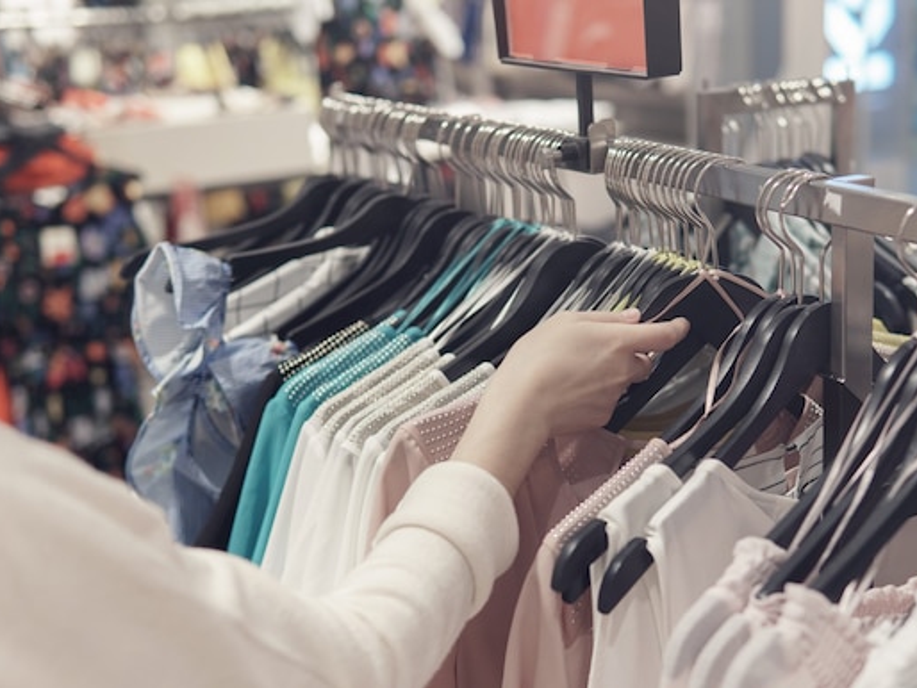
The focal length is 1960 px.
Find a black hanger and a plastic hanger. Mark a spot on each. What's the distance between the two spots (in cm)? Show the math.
Black hanger: at (762, 410), depth: about 126.3 cm
Plastic hanger: at (751, 403), depth: about 127.2 cm
Gap across the image: about 0.7 cm
Depth gap = 127.2 - 126.3 = 0.9 cm
Distance = sqrt(gap across the image^2 + depth gap^2) = sqrt(0.7^2 + 0.9^2) = 1.1 cm
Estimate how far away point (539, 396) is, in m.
1.282
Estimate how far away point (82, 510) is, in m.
1.065
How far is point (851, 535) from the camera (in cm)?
115.6
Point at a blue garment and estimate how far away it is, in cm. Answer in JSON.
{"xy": [191, 385], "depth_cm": 166.5}
